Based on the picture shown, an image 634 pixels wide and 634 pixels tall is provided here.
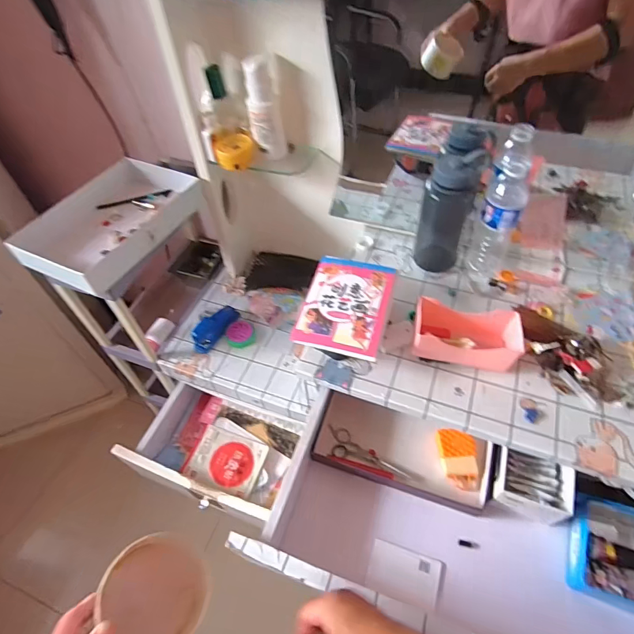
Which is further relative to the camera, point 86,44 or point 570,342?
point 86,44

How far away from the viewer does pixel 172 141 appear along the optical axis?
99.6 cm

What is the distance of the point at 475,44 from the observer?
1.512m

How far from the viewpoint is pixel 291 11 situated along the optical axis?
0.651 metres

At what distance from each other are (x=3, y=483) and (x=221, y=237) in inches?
52.17

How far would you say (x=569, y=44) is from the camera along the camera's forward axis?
46.08 inches

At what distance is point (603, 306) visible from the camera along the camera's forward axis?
747 millimetres

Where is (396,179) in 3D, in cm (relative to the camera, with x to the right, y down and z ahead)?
(19.6, -33.9, 102.6)

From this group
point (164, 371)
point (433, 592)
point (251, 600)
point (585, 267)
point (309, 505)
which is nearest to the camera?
point (433, 592)

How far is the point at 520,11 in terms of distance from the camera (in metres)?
1.302

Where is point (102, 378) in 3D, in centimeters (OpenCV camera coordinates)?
(-79.3, 23.0, 154.0)

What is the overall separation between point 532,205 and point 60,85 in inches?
54.54

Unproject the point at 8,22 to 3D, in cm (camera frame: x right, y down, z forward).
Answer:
(-81.4, -77.9, 109.8)

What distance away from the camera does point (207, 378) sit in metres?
0.900

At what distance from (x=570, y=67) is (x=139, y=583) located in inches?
62.04

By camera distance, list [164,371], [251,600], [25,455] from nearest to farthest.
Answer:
[164,371] < [251,600] < [25,455]

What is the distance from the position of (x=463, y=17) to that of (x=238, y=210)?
1.158 m

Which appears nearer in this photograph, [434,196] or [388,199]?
[434,196]

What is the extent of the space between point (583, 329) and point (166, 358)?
2.724 ft

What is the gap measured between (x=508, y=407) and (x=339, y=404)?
11.10 inches

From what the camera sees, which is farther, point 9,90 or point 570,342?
point 9,90

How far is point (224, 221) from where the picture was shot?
951 millimetres

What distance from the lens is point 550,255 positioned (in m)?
0.830
